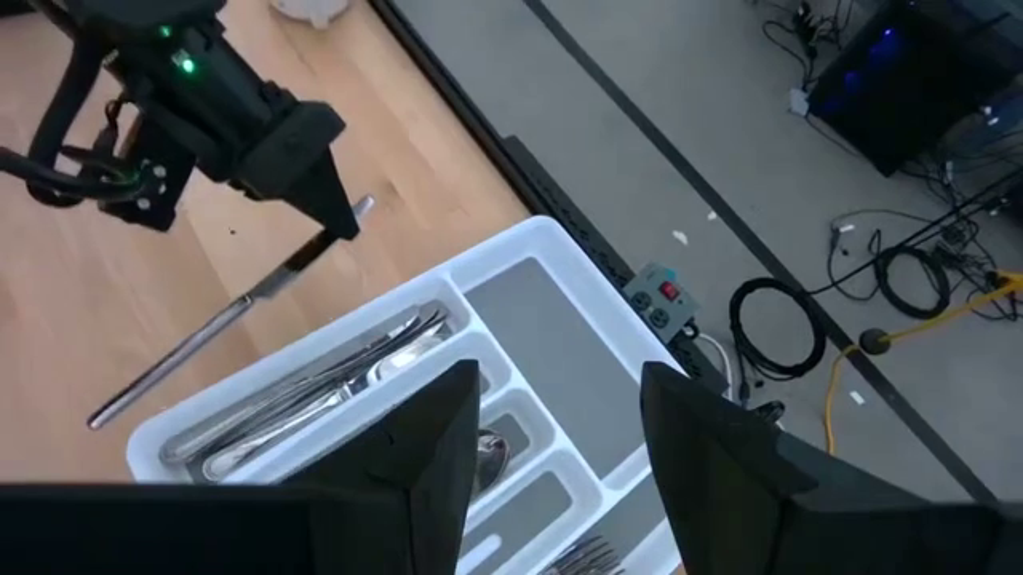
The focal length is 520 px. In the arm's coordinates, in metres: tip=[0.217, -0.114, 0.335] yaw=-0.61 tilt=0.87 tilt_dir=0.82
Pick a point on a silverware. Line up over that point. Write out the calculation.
Silverware: pixel (491, 444)
Spot straight below the gripper: (458, 520)
Gap right in the image ≈ 0.021 m
Gap up in the image ≈ 0.052 m
Image right, in the arm's axes = (cos(yaw), sin(yaw)) = (cos(-0.61), sin(-0.61)) = (0.820, -0.573)
Image up, in the arm's axes = (-sin(yaw), cos(yaw)) = (0.573, 0.820)
Move = gap right · image right + gap up · image up = 0.021 · (0.820, -0.573) + 0.052 · (0.573, 0.820) = (0.047, 0.031) m
Target = tip + move = (0.217, -0.114) + (0.047, 0.031) = (0.264, -0.083) m
Distance to move = √(0.047² + 0.031²) = 0.056 m
Lined up before the move (within 0.02 m)? 0.056 ≥ 0.02, so no
